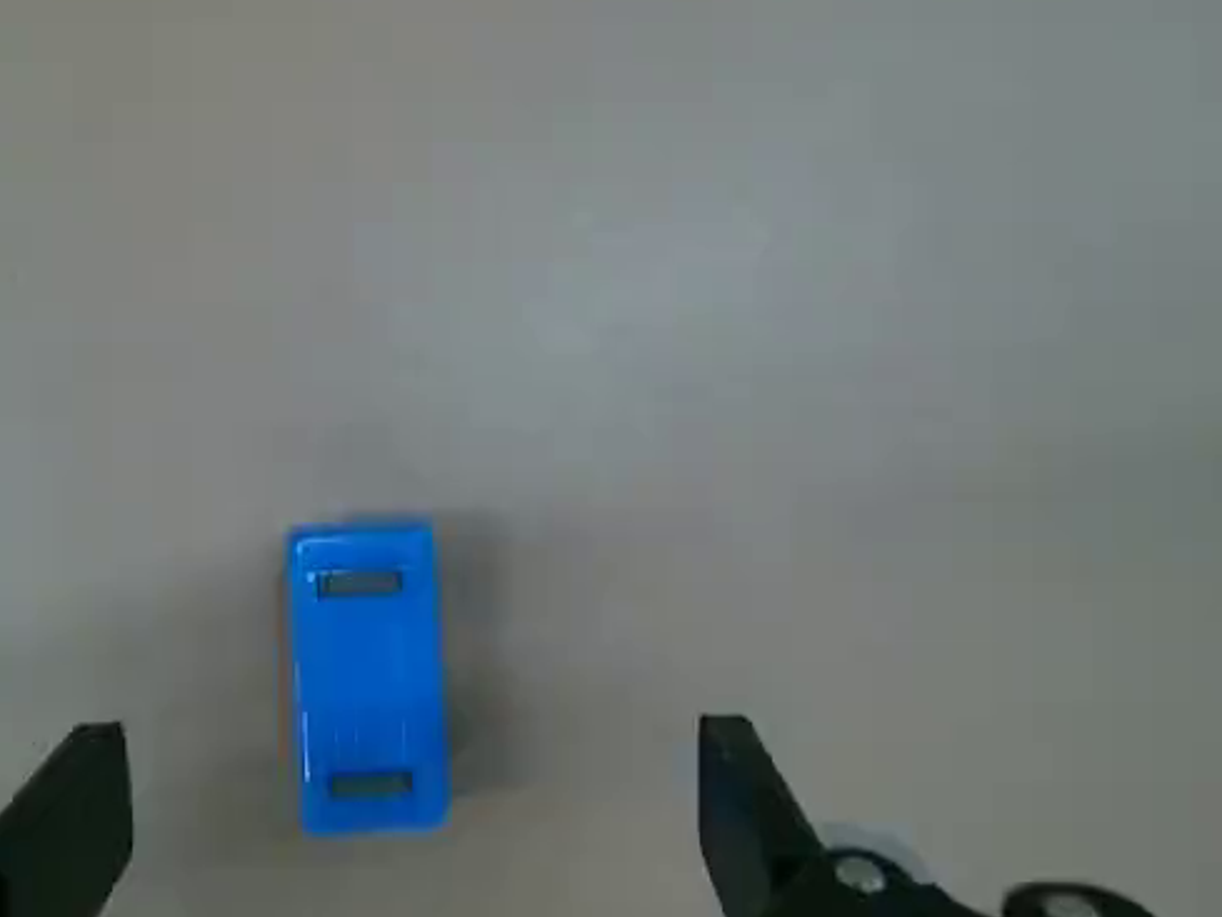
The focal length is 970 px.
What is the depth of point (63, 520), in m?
0.380
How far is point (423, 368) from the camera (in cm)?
37.9
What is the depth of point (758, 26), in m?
0.381
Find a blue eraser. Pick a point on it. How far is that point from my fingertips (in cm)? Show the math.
Where the fingertips would meet: at (422, 725), depth ≈ 15.6 cm
Blue eraser: at (363, 583), depth ≈ 34.4 cm
Forward = object depth - fingertip depth = 34.4 - 15.6 = 18.8 cm
Right of the fingertips ≈ -3.1 cm
Down from the fingertips ≈ 1.5 cm
Straight-line distance = √(forward² + right² + down²) = √(18.8² + (-3.1)² + 1.5²) = 19.1 cm
